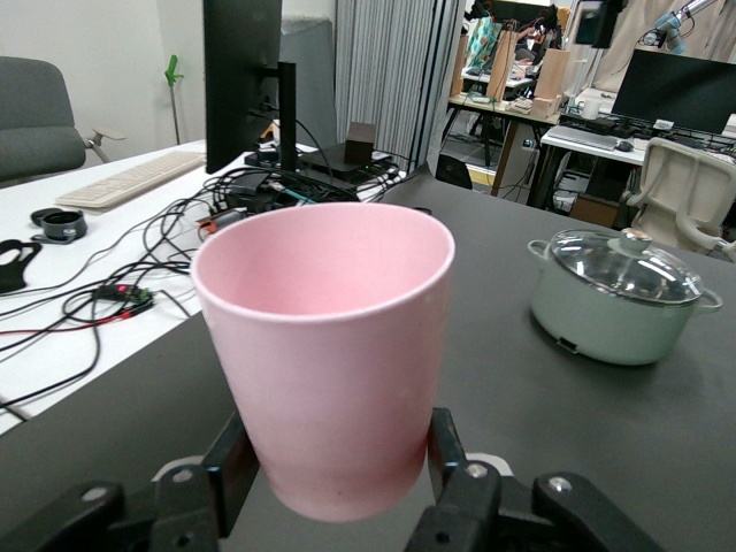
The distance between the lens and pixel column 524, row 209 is 1270 mm.
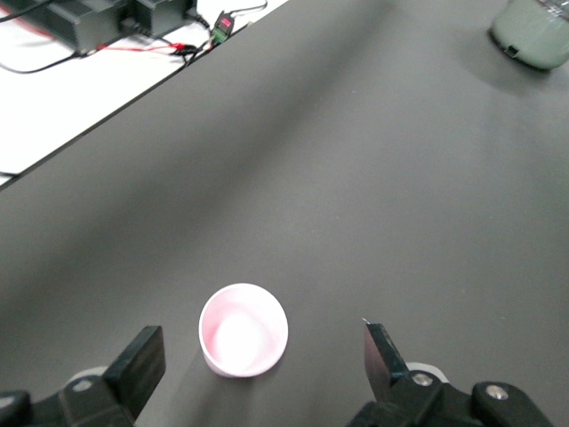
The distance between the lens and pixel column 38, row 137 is 424 mm.
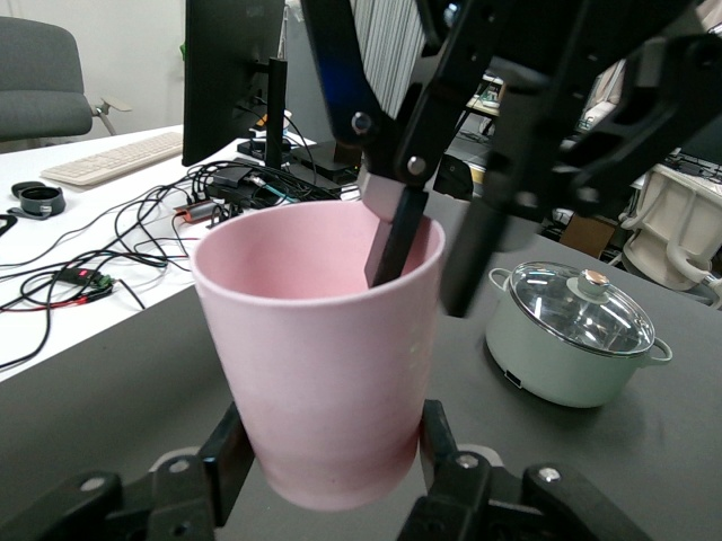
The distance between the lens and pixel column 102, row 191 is 996 mm.
